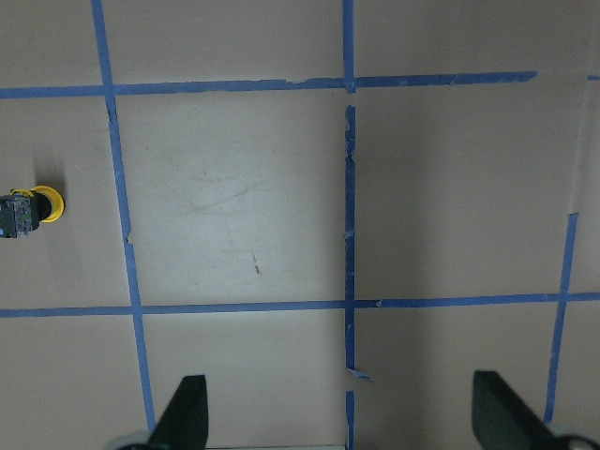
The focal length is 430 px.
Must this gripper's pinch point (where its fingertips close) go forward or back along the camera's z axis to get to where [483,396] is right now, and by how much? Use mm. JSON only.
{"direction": "back", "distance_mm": 24}

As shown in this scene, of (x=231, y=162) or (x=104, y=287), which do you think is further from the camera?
(x=104, y=287)

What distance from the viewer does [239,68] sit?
42.7 cm

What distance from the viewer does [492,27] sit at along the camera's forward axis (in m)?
0.419

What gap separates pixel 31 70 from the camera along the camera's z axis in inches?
16.79

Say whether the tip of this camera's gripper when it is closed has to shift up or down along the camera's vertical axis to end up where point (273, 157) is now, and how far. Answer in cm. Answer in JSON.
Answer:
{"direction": "up", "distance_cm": 12.9}

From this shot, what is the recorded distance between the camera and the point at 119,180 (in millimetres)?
455

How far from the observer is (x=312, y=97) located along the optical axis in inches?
17.10

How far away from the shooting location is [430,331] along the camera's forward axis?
50.0cm

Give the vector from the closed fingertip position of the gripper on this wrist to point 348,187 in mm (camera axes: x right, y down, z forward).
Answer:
(36, -98, 298)

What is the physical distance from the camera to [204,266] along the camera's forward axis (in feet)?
1.571

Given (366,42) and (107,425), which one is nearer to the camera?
(366,42)

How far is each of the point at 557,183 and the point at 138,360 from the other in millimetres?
505

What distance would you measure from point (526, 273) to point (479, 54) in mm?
240

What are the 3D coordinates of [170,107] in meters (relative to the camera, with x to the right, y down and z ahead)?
(-0.133, -0.120, 0.436)

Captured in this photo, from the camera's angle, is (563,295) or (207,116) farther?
(563,295)

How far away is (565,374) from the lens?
1.693 ft

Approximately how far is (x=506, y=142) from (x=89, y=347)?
0.513 m

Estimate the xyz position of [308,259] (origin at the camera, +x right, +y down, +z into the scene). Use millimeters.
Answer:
(7, 36, 477)

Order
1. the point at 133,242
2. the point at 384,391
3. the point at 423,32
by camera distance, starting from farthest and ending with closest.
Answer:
the point at 384,391
the point at 133,242
the point at 423,32

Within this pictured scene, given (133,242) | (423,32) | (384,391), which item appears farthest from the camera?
(384,391)

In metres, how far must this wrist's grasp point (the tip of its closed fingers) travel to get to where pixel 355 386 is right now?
0.385

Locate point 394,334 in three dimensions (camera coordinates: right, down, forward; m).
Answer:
(0.106, 0.124, 0.501)

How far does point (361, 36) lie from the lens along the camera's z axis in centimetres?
42.0

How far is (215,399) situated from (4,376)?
251 mm

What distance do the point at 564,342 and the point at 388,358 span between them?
20.6cm

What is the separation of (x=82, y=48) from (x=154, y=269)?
0.234 m
